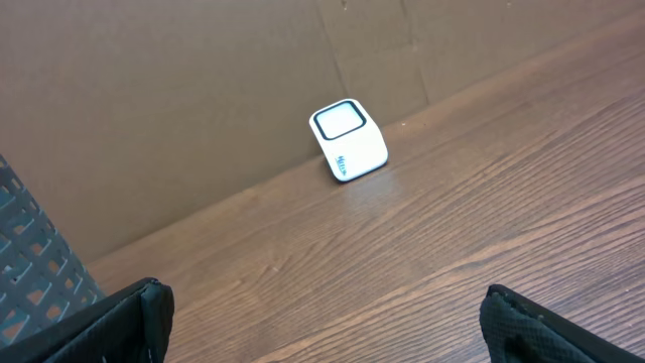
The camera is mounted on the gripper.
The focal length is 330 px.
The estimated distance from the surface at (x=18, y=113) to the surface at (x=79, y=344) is 65.9 centimeters.
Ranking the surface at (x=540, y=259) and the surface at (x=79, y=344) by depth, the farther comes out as the surface at (x=540, y=259).
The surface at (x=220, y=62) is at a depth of 54.9 centimeters.
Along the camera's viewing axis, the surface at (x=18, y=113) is 52.5 centimeters out.
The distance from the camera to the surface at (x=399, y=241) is 35.7 centimeters.
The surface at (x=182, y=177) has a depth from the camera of 62.1 centimeters.
